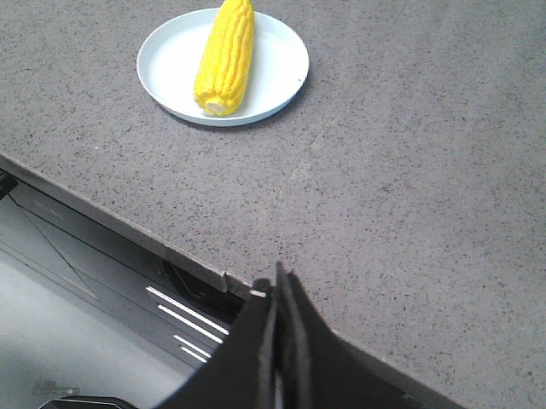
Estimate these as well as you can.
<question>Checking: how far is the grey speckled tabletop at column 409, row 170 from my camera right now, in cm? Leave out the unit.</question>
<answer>40.4</answer>
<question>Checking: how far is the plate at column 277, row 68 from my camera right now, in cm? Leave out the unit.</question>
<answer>47.6</answer>
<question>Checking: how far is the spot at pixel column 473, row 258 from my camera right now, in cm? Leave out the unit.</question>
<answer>35.3</answer>
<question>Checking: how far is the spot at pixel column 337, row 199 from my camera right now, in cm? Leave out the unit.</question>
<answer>38.2</answer>
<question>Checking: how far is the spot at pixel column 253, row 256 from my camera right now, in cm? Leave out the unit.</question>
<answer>34.7</answer>
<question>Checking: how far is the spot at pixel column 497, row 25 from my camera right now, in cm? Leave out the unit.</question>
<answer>54.1</answer>
